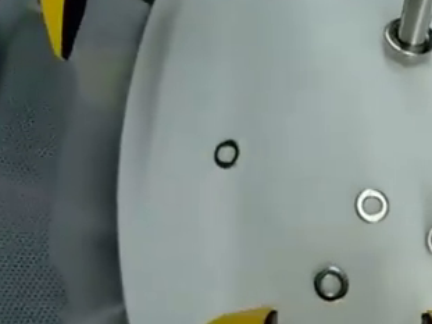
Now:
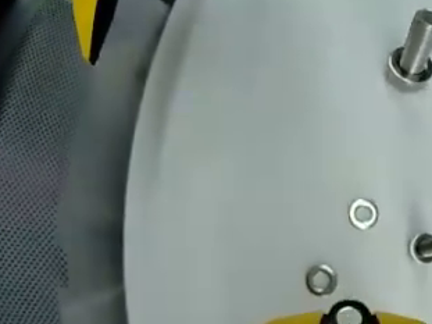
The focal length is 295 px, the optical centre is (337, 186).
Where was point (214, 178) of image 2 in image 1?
[206, 180]
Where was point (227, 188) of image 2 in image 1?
[220, 190]
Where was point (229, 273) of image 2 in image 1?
[230, 282]
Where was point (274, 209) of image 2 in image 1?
[272, 208]
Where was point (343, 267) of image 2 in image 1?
[354, 268]
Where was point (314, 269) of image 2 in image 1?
[322, 271]
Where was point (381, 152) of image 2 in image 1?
[386, 134]
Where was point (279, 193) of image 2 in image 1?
[277, 191]
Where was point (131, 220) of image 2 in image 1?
[125, 233]
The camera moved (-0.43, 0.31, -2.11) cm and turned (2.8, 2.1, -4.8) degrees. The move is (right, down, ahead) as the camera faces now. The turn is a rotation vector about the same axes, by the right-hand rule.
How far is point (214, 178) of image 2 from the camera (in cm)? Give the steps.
In image 1: (206, 180)
Lens distortion: too large to triangulate
Estimated depth: about 19.5 cm
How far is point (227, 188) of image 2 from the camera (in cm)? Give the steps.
In image 1: (220, 190)
Lens distortion: too large to triangulate
Estimated depth: about 19.3 cm
